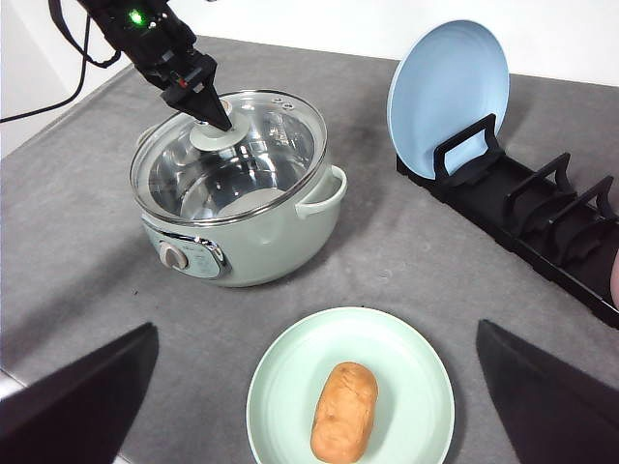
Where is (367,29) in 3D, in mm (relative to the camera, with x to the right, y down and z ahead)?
(95, -390, 851)

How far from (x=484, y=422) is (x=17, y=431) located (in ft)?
1.420

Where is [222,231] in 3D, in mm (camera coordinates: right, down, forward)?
(-100, 1, 458)

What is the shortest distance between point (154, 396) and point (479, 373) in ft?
1.140

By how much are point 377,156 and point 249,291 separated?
0.296 m

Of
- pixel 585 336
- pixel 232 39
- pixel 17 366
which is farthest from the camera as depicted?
pixel 232 39

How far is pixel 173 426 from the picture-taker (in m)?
0.460

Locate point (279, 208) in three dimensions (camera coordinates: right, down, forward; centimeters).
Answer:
(-4.1, -2.4, 46.5)

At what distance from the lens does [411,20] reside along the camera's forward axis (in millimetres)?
799

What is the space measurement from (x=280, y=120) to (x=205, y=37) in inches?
24.08

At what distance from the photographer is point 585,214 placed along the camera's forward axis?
533mm

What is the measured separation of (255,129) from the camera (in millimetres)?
590

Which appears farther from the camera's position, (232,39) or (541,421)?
(232,39)

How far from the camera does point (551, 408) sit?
8.4 centimetres

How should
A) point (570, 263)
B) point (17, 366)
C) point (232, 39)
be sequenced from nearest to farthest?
1. point (570, 263)
2. point (17, 366)
3. point (232, 39)

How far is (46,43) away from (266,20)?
0.854 meters

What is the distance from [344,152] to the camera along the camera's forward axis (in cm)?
70.3

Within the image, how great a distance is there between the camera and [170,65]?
1.411 feet

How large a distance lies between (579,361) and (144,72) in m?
0.526

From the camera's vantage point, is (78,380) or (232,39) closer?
(78,380)

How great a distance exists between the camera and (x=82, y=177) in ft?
2.503

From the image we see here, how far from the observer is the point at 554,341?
0.457 m
